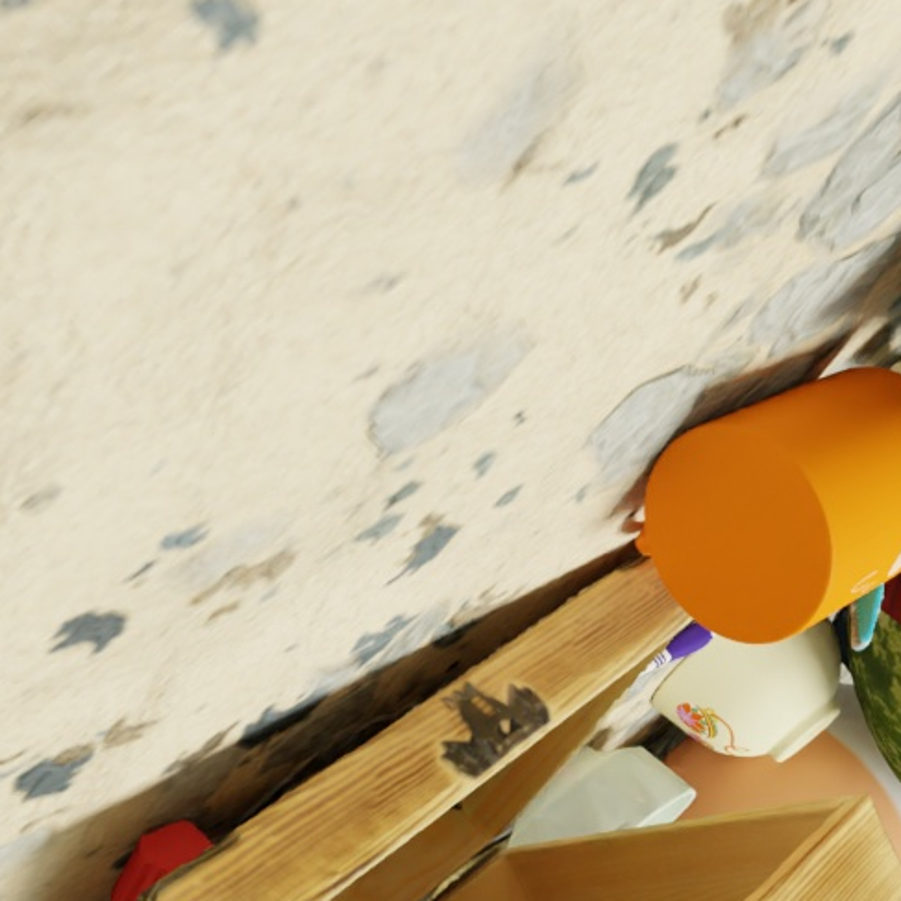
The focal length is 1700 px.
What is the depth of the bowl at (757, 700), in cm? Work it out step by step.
Edge pixels: (649, 702), (837, 703)
Real span ~ 11.0 cm
Span in pixels = sqrt((837 - 649)**2 + (703 - 702)**2) = 188 px
Depth = focal length * real span / span in pixels = 1700 * 11.0 / 188 = 99.5 cm
